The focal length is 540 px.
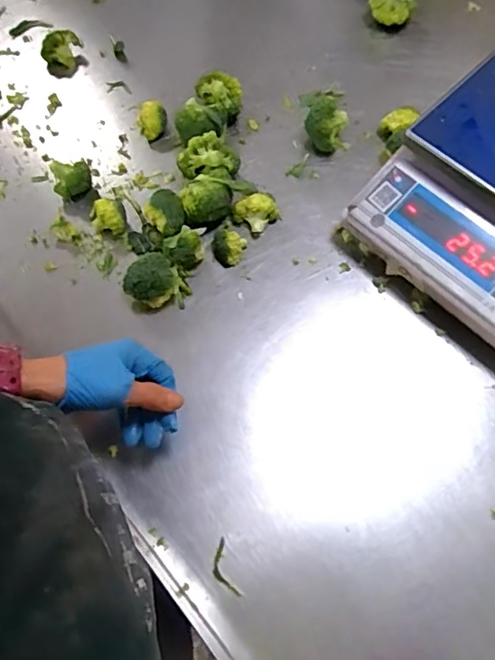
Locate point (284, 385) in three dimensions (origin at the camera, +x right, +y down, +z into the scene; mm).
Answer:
(39, 58, 583)

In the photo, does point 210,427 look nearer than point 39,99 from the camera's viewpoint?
Yes

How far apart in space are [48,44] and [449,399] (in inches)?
26.37

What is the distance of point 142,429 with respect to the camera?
1.652 ft

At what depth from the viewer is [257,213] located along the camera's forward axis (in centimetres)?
61.9

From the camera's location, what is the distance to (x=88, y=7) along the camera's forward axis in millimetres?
747

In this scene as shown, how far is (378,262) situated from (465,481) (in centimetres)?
24.5

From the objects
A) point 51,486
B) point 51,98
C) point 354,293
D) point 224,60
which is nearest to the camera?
point 51,486

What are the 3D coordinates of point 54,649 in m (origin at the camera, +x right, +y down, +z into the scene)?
(-0.083, 0.137, 0.241)

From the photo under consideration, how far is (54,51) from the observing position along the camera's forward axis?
27.49 inches

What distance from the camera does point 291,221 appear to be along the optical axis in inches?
25.32

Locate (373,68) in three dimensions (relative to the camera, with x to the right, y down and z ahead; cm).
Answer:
(17.4, -36.1, 72.5)

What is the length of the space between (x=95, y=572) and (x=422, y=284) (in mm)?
428

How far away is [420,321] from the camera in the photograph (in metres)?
0.60

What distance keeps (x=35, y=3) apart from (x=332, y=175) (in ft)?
1.68

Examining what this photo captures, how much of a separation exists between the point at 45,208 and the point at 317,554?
0.49 m

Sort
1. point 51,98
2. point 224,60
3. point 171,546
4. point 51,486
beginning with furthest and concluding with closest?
point 224,60, point 51,98, point 171,546, point 51,486

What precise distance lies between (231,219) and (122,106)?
0.766ft

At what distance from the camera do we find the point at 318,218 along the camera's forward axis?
25.29 inches

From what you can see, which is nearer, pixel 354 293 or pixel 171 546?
pixel 171 546

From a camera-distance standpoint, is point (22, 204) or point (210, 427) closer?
point (210, 427)

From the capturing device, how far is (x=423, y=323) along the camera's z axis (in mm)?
601

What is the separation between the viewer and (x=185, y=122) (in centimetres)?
63.0
